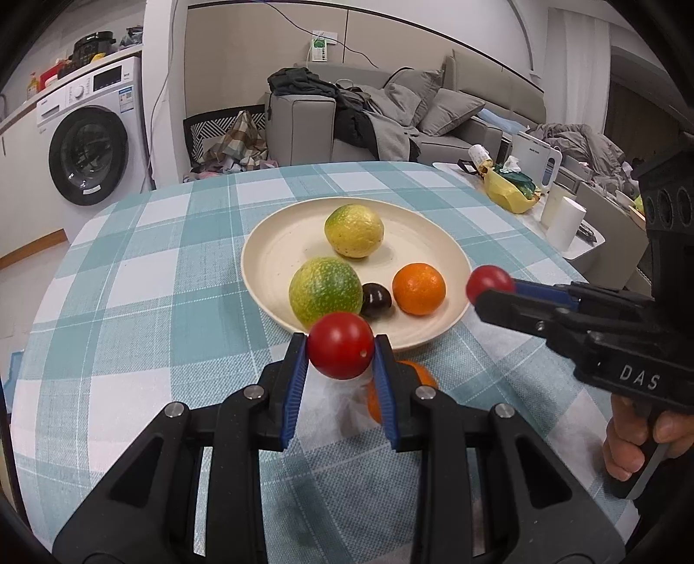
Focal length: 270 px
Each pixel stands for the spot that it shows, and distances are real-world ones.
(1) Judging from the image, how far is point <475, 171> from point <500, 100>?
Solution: distance from point <475, 171> to point <500, 100> is roughly 210.0 centimetres
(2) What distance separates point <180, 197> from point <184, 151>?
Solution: The actual distance between point <180, 197> and point <184, 151> is close to 144.7 centimetres.
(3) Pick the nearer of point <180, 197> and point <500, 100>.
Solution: Between point <180, 197> and point <500, 100>, the lens is nearest to point <180, 197>.
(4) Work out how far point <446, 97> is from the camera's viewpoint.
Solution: The camera is separated from point <446, 97> by 135.3 centimetres.
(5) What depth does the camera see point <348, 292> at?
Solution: The z-distance from the camera to point <348, 292> is 16.9 centimetres.
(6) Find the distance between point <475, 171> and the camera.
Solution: Point <475, 171> has a depth from the camera of 85.7 centimetres.
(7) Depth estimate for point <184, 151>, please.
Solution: The depth of point <184, 151> is 139.4 centimetres.
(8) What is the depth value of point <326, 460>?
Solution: From the lens, point <326, 460> is about 12.5 centimetres away.
